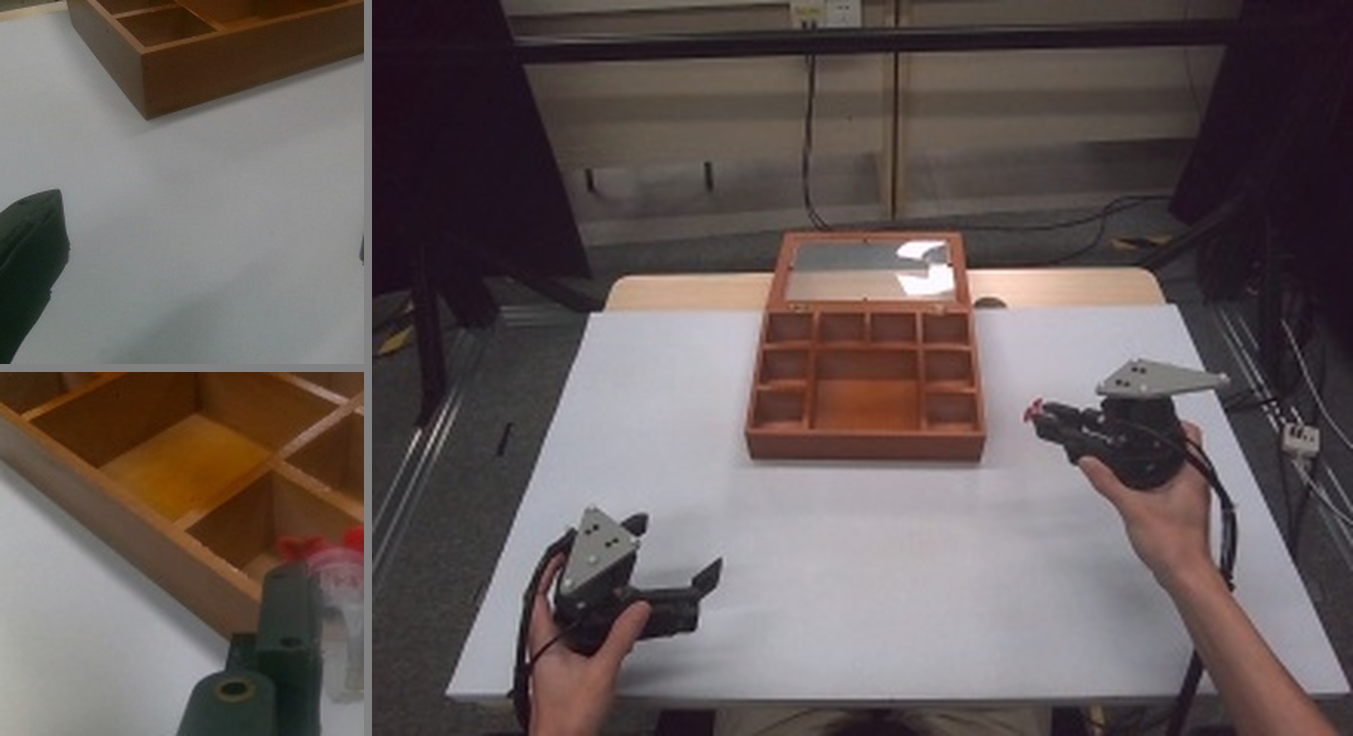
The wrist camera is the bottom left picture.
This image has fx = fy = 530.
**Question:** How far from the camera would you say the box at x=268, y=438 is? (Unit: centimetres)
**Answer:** 33 cm

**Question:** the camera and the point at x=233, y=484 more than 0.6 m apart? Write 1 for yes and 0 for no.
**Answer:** 0

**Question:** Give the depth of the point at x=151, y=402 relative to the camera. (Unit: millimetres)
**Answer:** 348 mm

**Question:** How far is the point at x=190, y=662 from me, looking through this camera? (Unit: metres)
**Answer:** 0.24 m

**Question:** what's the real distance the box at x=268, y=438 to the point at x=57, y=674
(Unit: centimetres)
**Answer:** 19 cm

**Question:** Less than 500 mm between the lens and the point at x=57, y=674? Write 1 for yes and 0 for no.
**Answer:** 1

